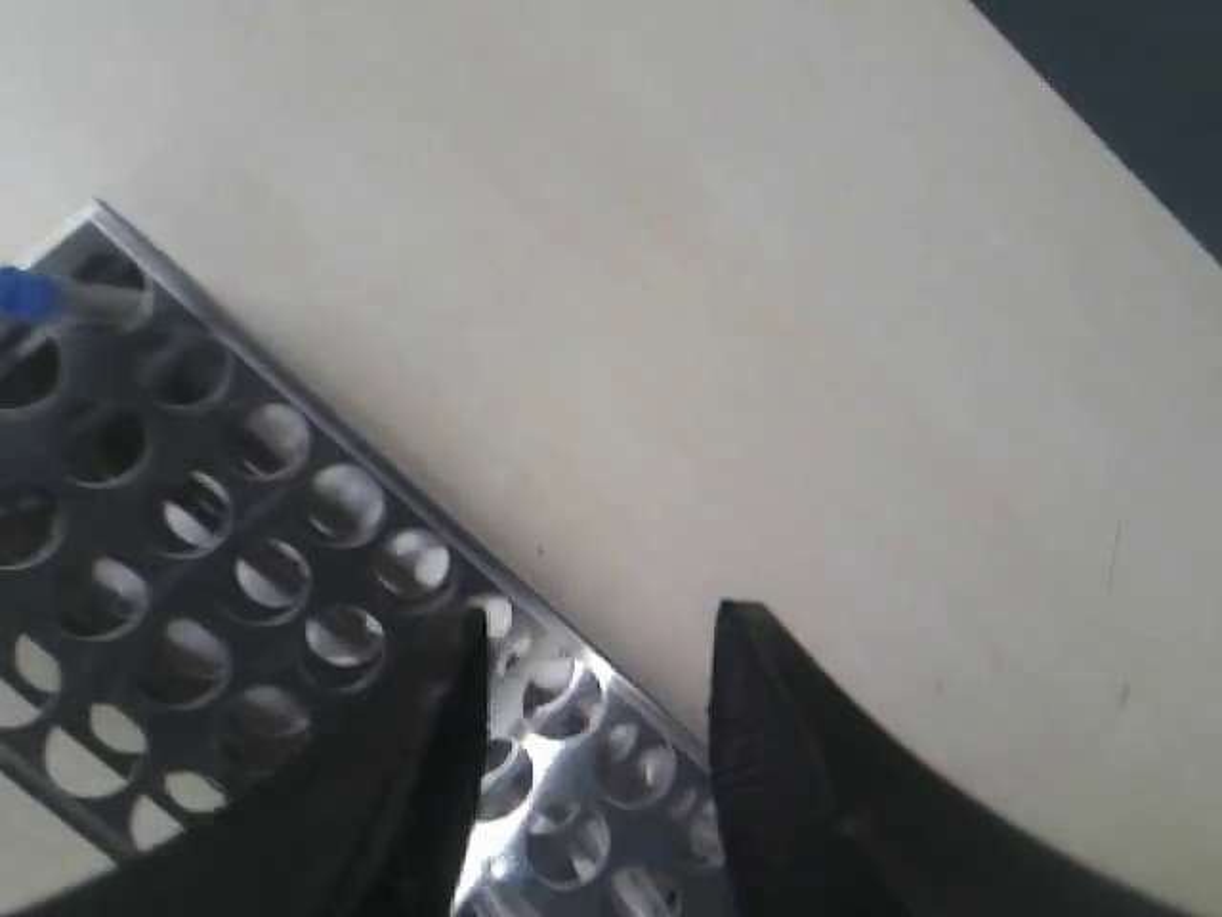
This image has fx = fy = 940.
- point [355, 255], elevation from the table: 0.0 cm
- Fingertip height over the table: 21.4 cm
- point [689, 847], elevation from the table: 8.6 cm
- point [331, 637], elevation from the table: 8.5 cm
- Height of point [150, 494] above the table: 8.6 cm
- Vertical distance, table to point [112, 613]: 8.4 cm
